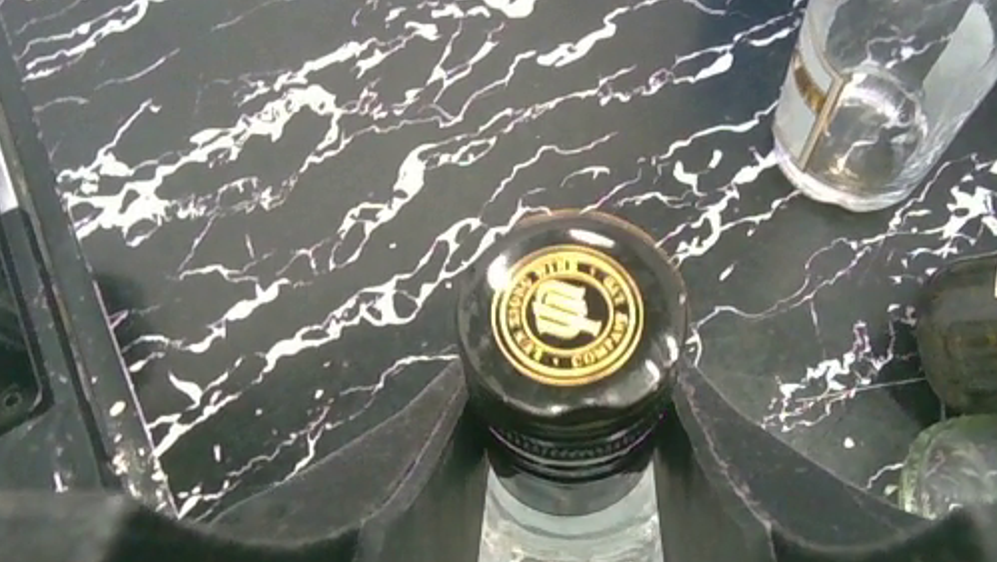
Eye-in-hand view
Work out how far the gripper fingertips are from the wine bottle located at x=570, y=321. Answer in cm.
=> 3.2 centimetres.
